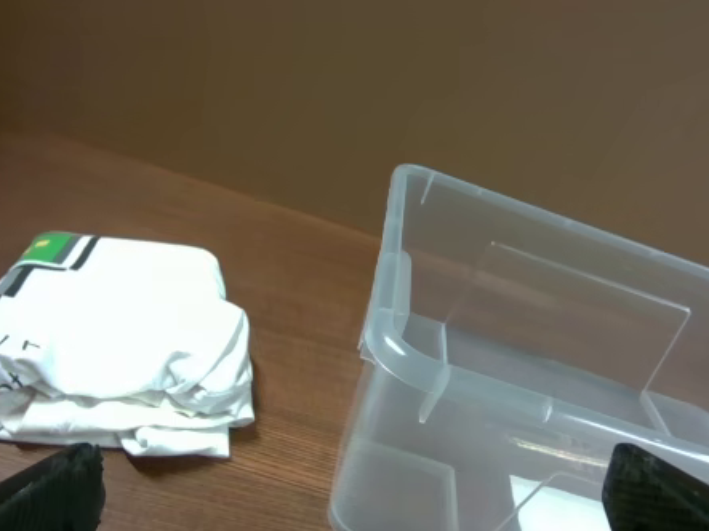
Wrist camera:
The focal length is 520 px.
Distance the end effector must still advance to come level with the folded white printed garment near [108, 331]?
Answer: Approx. 7.4 inches.
What left-right shift would put the TCP in line with the folded white printed garment?
Answer: About 5.7 inches left.
